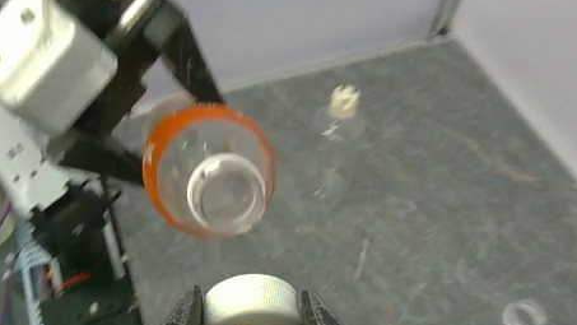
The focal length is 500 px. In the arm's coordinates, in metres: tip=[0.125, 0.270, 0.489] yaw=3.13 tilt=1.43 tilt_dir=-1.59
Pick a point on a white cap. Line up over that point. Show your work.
White cap: at (251, 309)
Going straight down, the gripper lands at: (255, 302)
Gap right in the picture ≈ -0.002 m
Gap up in the picture ≈ -0.009 m
Picture right, in the arm's axes = (cos(yaw), sin(yaw)) = (cos(3.13), sin(3.13)) = (-1.000, 0.012)
Picture up, in the arm's axes = (-sin(yaw), cos(yaw)) = (-0.012, -1.000)
Move = gap right × picture right + gap up × picture up = -0.002 × (-1.000, 0.012) + (-0.009) × (-0.012, -1.000) = (0.002, 0.009) m
New position = tip + move = (0.125, 0.270) + (0.002, 0.009) = (0.127, 0.279) m
Distance to move = √(0.002² + 0.009²) = 0.009 m
Lined up already (within 0.02 m)? 0.009 < 0.02, so yes
